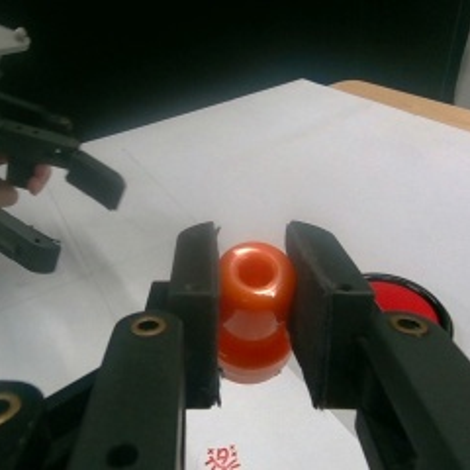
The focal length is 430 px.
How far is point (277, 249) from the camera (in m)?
0.096
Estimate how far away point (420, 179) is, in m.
0.365
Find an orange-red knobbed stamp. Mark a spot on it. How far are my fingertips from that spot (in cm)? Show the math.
Where the fingertips would meet: at (248, 259), depth ≈ 11.2 cm
Orange-red knobbed stamp: at (253, 310), depth ≈ 9.1 cm
Ahead = object depth − fingertip depth = 9.1 − 11.2 = -2.1 cm
Right of the fingertips ≈ -0.1 cm
Down from the fingertips ≈ 1.0 cm
Straight-line distance = √(ahead² + right² + down²) = √((-2.1)² + (-0.1)² + 1.0²) = 2.3 cm
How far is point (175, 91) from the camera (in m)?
0.709
